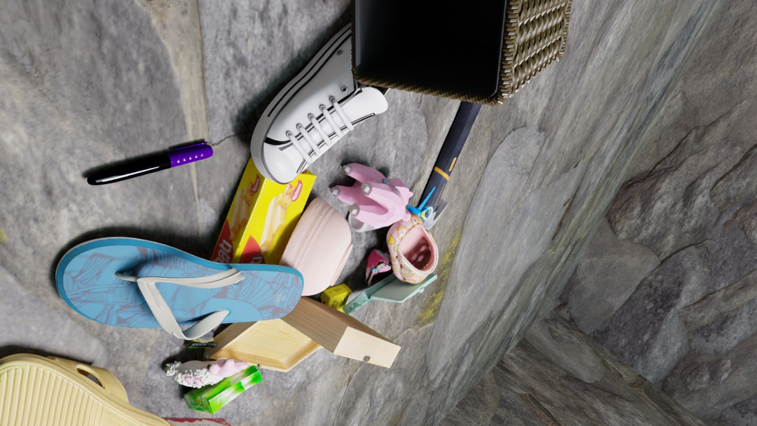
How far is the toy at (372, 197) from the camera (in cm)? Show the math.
Endpoints: (331, 193), (412, 193)
Real span ≈ 12.7 cm
Apparent span = 412 − 331 = 81 px
Focal length ≈ 540 px
Depth = focal length × real span / apparent span = 540 × 12.7 / 81 = 84.7 cm
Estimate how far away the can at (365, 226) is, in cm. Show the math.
Endpoints: (347, 213), (382, 227)
Real span ≈ 6.5 cm
Apparent span = √((382 − 347)² + (227 − 213)²) = 38 px
Depth = focal length × real span / apparent span = 540 × 6.5 / 38 = 92.4 cm
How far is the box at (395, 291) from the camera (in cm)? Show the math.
Endpoints: (342, 310), (437, 275)
Real span ≈ 20.2 cm
Apparent span = √((437 − 342)² + (310 − 275)²) = 101 px
Depth = focal length × real span / apparent span = 540 × 20.2 / 101 = 108.0 cm
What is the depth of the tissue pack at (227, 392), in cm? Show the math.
Endpoints: (187, 406), (261, 377)
Real span ≈ 12.6 cm
Apparent span = √((261 − 187)² + (406 − 377)²) = 79 px
Depth = focal length × real span / apparent span = 540 × 12.6 / 79 = 86.1 cm
